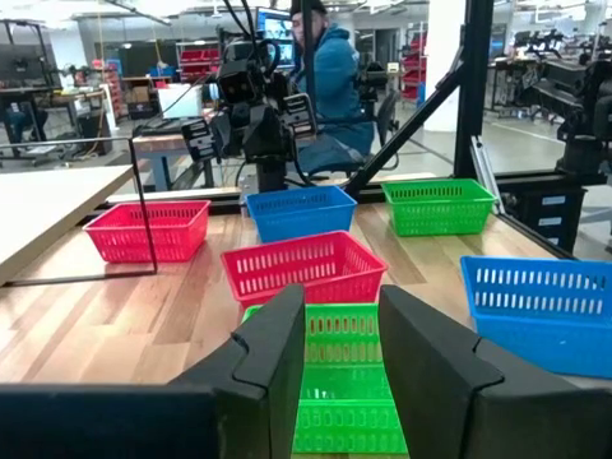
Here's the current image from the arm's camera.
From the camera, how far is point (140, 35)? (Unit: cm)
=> 351.9 cm
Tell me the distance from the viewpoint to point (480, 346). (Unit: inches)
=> 2.8 in
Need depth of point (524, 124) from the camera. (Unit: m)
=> 3.837 m
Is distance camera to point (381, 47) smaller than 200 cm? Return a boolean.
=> false
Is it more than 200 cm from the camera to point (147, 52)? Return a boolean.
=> true
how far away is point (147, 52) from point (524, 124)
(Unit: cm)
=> 347.9 cm
